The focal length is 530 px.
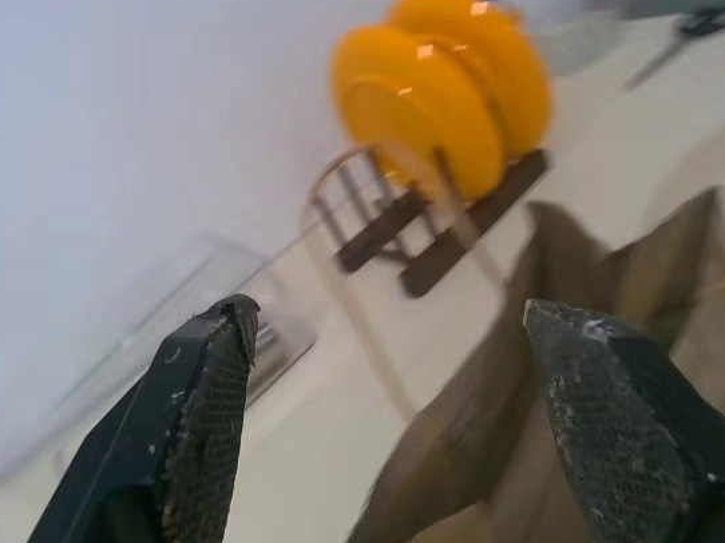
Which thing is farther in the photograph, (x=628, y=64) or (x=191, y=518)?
(x=628, y=64)

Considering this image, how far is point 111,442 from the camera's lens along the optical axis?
0.062 m

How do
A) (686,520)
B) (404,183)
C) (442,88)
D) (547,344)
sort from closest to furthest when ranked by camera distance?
(686,520), (547,344), (442,88), (404,183)

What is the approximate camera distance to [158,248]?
556 millimetres

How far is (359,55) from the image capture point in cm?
43.5

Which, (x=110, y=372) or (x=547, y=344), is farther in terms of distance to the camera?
(x=110, y=372)

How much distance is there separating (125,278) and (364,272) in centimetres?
25.0

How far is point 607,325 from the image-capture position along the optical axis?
8.2cm

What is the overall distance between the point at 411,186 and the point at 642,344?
1.514 ft

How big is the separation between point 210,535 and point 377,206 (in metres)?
0.549

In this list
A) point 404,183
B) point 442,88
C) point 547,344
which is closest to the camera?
point 547,344

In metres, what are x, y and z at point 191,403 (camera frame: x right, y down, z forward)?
(-0.022, 0.017, 0.066)

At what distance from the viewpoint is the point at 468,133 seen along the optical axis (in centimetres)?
42.2

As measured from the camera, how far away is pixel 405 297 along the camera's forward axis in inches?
18.44

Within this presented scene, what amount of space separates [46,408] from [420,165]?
17.54 inches

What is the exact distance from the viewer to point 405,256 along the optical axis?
503 millimetres

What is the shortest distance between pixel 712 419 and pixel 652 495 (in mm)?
12

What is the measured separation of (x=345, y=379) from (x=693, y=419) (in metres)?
0.369

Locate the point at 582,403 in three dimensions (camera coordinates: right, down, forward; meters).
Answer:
(0.034, 0.020, 0.082)

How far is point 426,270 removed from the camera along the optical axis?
1.499ft

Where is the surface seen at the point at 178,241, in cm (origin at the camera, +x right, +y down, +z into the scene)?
(-19.9, -3.2, 56.6)

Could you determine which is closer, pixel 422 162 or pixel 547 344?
pixel 547 344

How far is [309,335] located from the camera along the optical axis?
0.482 m
